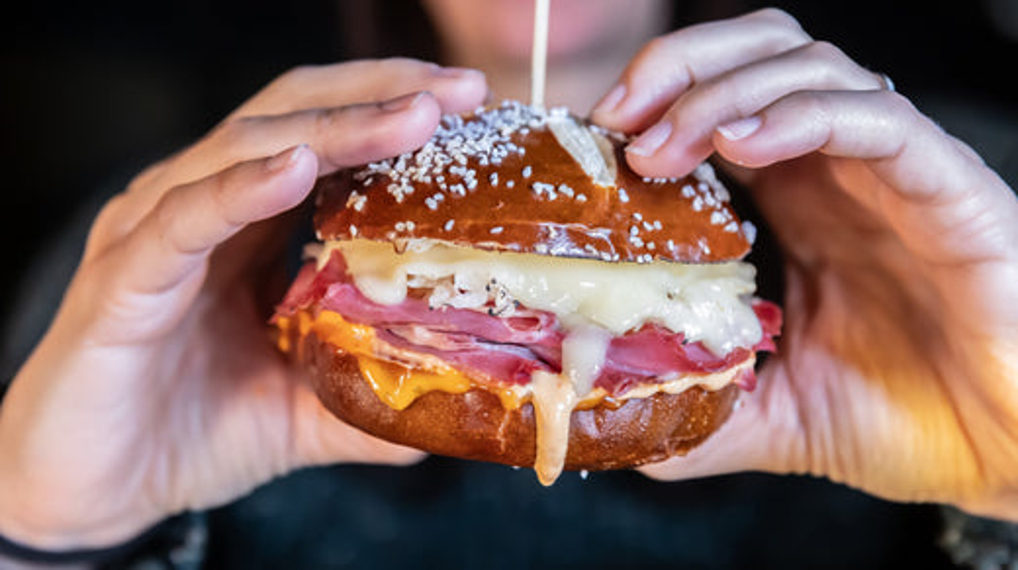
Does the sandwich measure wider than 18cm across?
no
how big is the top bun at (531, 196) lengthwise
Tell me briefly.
It measures roughly 10.6cm.
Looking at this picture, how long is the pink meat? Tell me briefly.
Best guess, 11.9cm.
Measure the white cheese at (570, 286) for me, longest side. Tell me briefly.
Maybe 11.0cm.
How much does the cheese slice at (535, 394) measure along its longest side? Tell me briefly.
Maybe 11.1cm.
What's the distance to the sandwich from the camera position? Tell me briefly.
That's 30.2cm.
